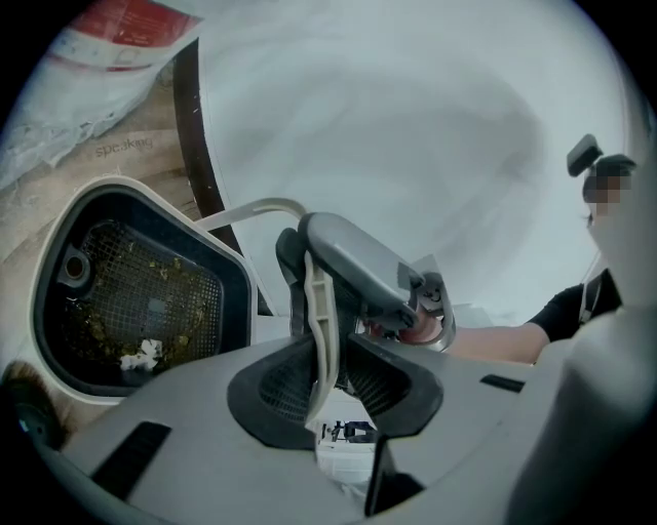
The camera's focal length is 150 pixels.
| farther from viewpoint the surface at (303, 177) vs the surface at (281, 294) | the surface at (281, 294) |
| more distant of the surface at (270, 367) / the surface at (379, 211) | the surface at (379, 211) |
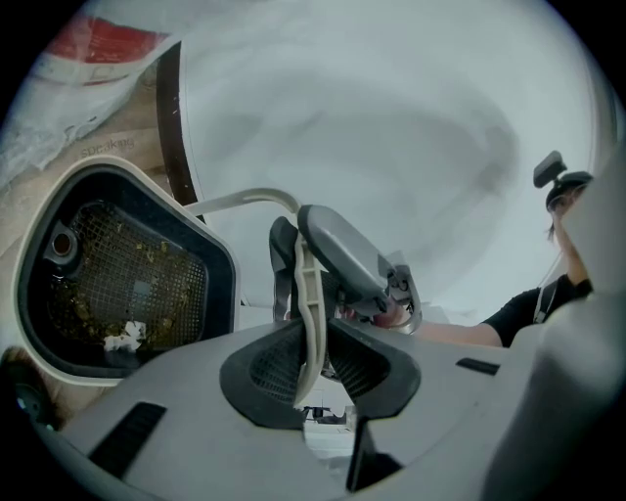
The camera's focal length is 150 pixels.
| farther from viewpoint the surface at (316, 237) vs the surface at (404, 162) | the surface at (404, 162) |
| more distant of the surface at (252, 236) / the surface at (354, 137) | the surface at (252, 236) |
